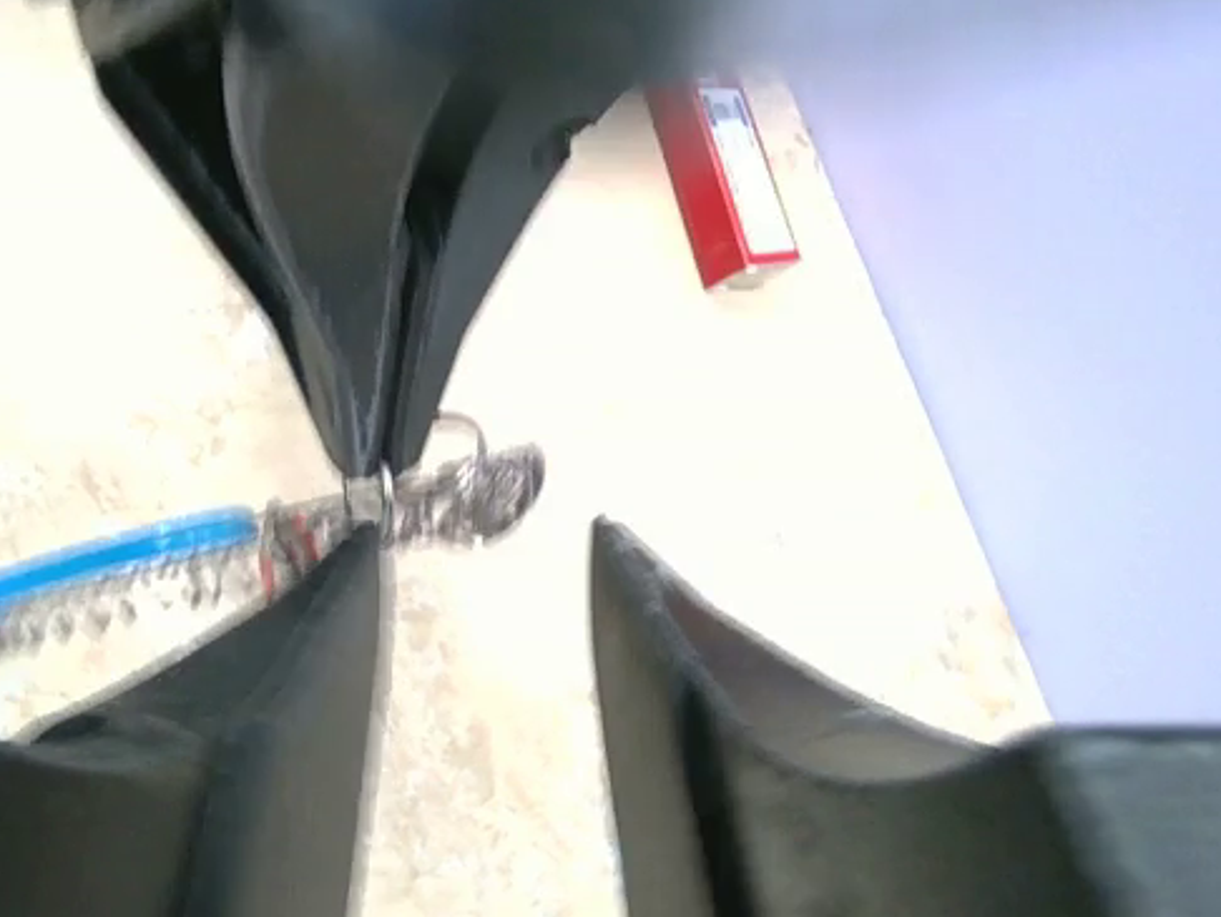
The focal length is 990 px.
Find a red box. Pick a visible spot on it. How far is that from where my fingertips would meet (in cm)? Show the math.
Where the fingertips would meet: at (482, 533), depth ≈ 14.9 cm
Red box: at (737, 224), depth ≈ 62.6 cm
Ahead = object depth − fingertip depth = 62.6 − 14.9 = 47.7 cm
Right of the fingertips ≈ 15.7 cm
Down from the fingertips ≈ -13.8 cm
Total distance = √(ahead² + right² + down²) = √(47.7² + 15.7² + (-13.8)²) = 52.1 cm
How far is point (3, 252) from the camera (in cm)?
46.4
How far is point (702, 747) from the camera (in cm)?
7.2
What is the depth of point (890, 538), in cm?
66.4
